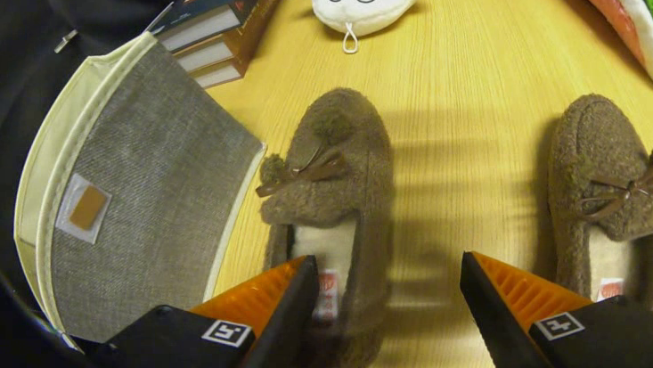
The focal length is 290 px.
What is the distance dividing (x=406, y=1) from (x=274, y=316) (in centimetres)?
36.2

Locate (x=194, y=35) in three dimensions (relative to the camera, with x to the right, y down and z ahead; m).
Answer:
(-0.177, -0.197, 0.293)

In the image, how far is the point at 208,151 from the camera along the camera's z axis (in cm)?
22.7

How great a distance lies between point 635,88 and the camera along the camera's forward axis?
0.161m

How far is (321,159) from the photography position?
166 mm

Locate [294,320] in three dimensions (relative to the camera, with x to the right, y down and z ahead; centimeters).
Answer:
(-1.6, 6.5, 10.9)

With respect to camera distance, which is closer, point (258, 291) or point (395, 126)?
point (258, 291)

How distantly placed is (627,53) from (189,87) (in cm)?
47.4

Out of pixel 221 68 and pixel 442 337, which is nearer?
pixel 442 337

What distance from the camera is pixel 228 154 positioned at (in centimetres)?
25.1

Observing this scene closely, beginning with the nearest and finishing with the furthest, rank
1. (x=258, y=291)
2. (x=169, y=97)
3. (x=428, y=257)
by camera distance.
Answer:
1. (x=258, y=291)
2. (x=169, y=97)
3. (x=428, y=257)

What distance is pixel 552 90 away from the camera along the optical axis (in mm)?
207

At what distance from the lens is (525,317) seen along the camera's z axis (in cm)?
7.5

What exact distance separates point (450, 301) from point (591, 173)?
0.471 ft

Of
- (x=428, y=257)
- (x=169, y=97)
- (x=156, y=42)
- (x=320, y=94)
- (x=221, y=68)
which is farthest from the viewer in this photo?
(x=221, y=68)

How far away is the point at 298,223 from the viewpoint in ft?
0.520

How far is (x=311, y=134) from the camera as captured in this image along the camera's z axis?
0.180m

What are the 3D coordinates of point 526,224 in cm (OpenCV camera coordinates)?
(14.9, 4.2, 18.5)

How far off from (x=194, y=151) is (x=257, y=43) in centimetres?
28.3

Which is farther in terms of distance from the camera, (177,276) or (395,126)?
(395,126)

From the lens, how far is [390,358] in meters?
0.191

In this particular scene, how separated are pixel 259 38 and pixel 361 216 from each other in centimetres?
39.6

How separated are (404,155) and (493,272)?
15.3 cm
